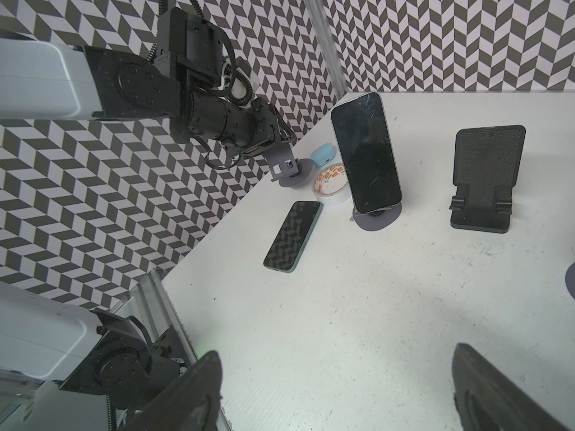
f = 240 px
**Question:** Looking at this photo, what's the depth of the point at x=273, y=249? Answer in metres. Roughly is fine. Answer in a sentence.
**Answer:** Along the camera's viewing axis, the point at x=273, y=249 is 0.45m out.

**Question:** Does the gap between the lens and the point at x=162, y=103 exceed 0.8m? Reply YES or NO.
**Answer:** NO

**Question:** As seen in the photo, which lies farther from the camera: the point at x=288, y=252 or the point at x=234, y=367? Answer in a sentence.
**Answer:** Comparing the point at x=288, y=252 with the point at x=234, y=367, the object at greater depth is the point at x=288, y=252.

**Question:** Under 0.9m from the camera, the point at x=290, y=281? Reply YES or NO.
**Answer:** YES

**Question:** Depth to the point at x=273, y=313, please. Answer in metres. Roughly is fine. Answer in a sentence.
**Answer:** The scene depth at the point at x=273, y=313 is 0.38m.

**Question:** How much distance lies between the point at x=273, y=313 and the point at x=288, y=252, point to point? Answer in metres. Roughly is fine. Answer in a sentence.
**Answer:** From the point at x=273, y=313 to the point at x=288, y=252 it is 0.10m.

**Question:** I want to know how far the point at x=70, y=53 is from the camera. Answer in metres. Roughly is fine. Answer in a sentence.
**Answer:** The point at x=70, y=53 is at a depth of 0.26m.

